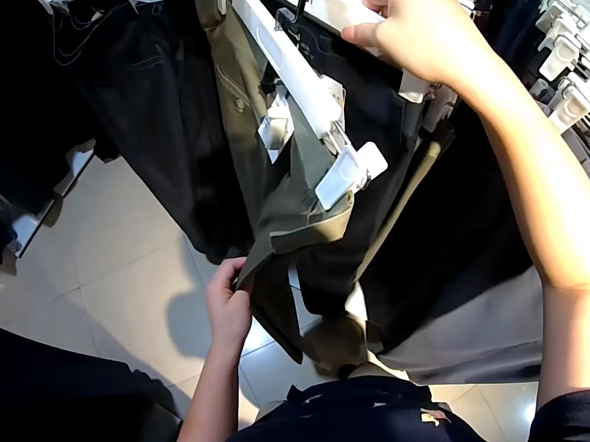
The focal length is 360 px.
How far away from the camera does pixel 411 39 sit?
199 mm

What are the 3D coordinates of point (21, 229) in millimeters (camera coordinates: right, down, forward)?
(-1497, 68, 1525)

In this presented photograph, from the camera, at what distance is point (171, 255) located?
150.4 cm

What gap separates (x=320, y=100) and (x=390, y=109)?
61mm

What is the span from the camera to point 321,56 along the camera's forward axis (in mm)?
306

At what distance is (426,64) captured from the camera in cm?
20.1

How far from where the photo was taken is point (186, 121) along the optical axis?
0.611 metres

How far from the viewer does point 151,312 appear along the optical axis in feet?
4.667

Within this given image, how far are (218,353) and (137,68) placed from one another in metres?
0.461

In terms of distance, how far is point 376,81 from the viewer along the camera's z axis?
0.274 metres

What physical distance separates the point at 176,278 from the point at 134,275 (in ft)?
0.723

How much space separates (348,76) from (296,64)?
5.9cm

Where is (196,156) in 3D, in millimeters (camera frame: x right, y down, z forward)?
(-213, -139, 739)

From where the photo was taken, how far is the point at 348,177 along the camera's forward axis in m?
0.248

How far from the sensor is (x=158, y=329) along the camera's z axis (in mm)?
1402

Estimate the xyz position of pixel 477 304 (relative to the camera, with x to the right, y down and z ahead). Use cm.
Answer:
(29.2, 13.7, 50.7)

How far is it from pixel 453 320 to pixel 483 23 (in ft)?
1.731
